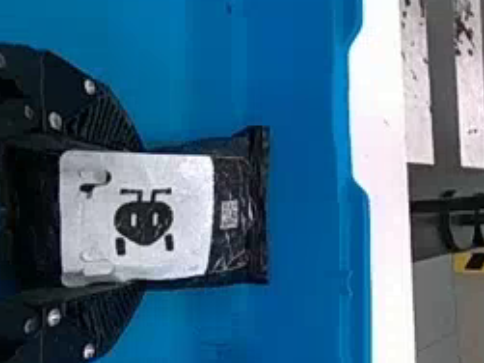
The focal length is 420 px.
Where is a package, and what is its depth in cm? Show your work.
Pixel: (120, 217)
Endpoints: (4, 215), (264, 205)
Apparent span = sqrt((264 - 4)^2 + (215 - 205)^2) = 260 px
Actual span ≈ 11.3 cm
Distance = focal length * actual span / apparent span = 420 * 11.3 / 260 = 18.3 cm
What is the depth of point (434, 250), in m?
1.96
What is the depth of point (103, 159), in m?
0.17
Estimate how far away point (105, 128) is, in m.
0.17
